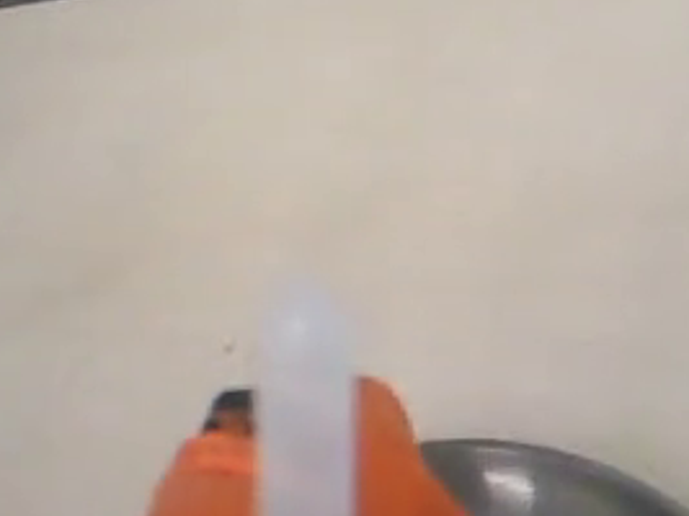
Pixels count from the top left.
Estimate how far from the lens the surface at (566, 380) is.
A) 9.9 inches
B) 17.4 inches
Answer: B)
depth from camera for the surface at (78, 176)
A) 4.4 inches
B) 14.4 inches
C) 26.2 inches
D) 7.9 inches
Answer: C)
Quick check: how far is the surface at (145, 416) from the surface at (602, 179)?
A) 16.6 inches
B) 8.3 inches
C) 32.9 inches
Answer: B)
